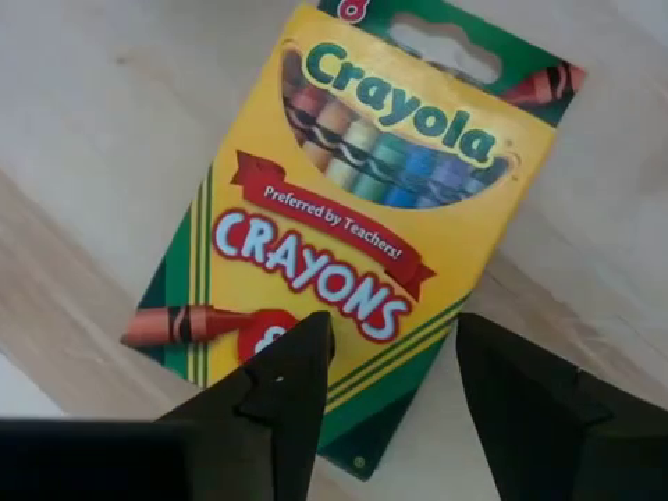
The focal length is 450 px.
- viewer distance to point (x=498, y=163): 4.0 inches
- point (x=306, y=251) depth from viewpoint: 4.0 inches
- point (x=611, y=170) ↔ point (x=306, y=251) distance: 3.0 inches
